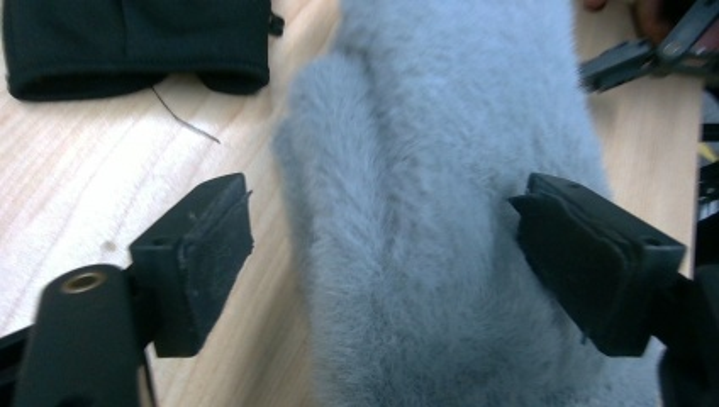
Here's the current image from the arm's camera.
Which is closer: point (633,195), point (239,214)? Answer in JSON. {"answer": "point (239,214)"}
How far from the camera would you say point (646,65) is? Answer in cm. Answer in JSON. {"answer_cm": 17.4}
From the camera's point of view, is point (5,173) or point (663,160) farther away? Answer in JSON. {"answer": "point (663,160)"}
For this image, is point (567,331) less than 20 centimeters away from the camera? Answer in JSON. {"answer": true}
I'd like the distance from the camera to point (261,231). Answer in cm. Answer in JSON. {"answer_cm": 13.9}
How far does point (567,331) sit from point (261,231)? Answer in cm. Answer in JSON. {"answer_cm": 10.4}
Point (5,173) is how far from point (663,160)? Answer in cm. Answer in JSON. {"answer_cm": 30.6}
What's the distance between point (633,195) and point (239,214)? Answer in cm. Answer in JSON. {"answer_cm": 20.1}
